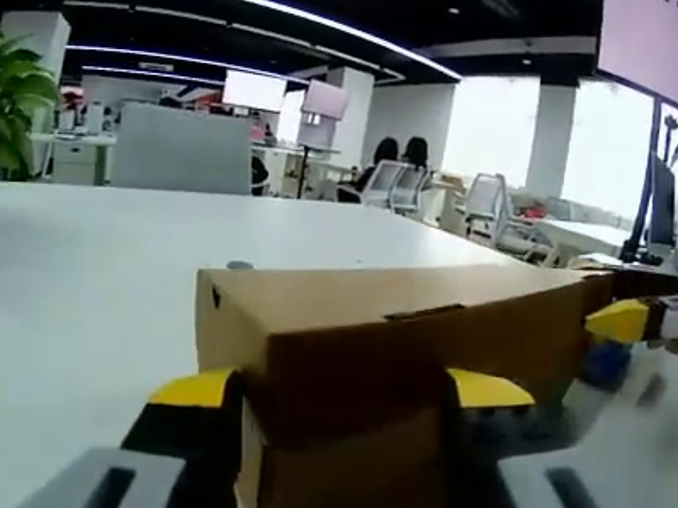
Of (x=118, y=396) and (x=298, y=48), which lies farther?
(x=298, y=48)

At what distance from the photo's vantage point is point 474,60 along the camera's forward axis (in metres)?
4.51

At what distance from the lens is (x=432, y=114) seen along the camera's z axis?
5.34m

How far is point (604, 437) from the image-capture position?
224mm

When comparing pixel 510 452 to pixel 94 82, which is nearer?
pixel 510 452

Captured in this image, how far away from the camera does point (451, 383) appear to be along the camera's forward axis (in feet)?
0.37

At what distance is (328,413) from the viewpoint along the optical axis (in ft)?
0.35

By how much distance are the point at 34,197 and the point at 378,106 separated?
5.86 metres

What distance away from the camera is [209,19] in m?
4.04

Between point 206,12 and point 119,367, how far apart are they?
5207mm

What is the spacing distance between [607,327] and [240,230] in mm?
628

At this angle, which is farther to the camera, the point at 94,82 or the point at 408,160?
the point at 94,82

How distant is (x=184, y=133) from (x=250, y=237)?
0.58m

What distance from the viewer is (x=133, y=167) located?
2.982ft

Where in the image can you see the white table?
(19, 316)

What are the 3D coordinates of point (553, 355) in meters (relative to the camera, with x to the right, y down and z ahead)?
(0.129, 0.065, 0.183)

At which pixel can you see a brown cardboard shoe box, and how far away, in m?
[393,316], 0.119 m

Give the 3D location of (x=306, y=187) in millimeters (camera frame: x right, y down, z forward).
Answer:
(-380, -778, 4163)

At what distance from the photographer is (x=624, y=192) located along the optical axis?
3285 millimetres
